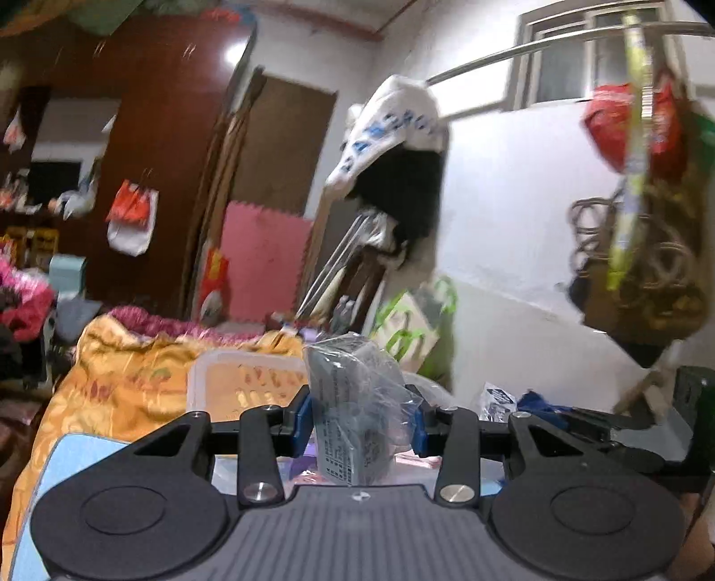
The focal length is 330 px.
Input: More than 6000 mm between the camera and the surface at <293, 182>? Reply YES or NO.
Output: NO.
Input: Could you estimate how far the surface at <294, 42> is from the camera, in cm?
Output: The estimated depth of the surface at <294, 42> from the camera is 218.8 cm.
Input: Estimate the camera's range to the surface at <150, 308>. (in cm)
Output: From where the picture was taken, the surface at <150, 308> is about 205.8 cm away.
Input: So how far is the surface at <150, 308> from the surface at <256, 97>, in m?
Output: The real-world distance between the surface at <150, 308> and the surface at <256, 97> is approximately 1.921 m.
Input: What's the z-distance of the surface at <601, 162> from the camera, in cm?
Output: The surface at <601, 162> is at a depth of 65.8 cm.
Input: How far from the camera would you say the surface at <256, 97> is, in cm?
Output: The camera sees the surface at <256, 97> at a depth of 227.7 cm.
